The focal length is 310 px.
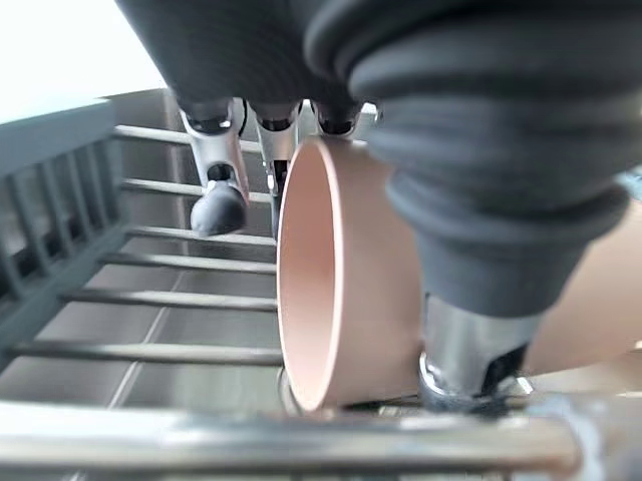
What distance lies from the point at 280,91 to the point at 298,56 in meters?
0.01

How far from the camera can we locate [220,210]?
12.4 cm

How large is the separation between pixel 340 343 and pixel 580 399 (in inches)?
1.88

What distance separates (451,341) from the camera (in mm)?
62

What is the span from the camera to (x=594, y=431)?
2.13 inches

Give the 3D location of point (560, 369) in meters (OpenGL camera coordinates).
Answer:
(0.074, -0.035, -0.099)

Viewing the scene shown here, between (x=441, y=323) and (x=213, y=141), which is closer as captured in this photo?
(x=441, y=323)

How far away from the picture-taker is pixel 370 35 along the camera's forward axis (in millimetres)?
50

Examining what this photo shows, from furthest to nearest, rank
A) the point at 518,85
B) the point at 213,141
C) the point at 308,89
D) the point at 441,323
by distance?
the point at 213,141
the point at 308,89
the point at 441,323
the point at 518,85

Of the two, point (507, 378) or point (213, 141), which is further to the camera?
point (213, 141)

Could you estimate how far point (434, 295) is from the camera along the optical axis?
6.0cm

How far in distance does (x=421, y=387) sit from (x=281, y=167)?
0.392ft

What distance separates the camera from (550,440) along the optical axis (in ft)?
0.18

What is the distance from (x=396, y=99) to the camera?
5.3cm

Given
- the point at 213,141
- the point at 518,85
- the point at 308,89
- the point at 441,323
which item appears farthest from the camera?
the point at 213,141

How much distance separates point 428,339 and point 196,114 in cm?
10.8

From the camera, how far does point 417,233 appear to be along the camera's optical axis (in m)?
0.06

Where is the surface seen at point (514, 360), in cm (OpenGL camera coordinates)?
(3.7, -2.0, -6.2)

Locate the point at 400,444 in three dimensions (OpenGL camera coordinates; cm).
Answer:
(1.2, -3.1, -5.2)

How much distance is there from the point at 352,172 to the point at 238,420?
5.6 centimetres

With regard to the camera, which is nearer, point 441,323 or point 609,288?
point 441,323

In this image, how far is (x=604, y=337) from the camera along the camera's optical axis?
0.09m
